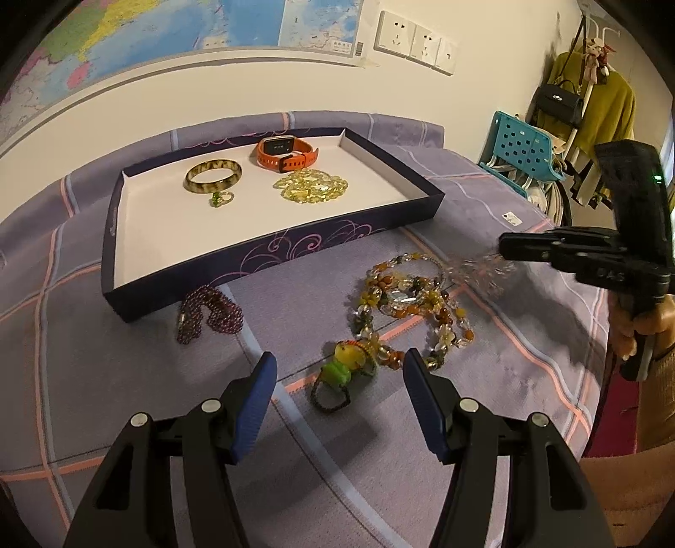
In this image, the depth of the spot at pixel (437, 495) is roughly 96 mm.
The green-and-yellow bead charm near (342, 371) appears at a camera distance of 126 mm.
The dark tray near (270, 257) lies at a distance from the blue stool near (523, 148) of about 904 mm.
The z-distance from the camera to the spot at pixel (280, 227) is 202 mm.
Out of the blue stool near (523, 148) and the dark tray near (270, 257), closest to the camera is the dark tray.
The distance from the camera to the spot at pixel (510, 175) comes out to 694 mm.
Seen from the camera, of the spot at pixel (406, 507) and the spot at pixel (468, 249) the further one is the spot at pixel (468, 249).
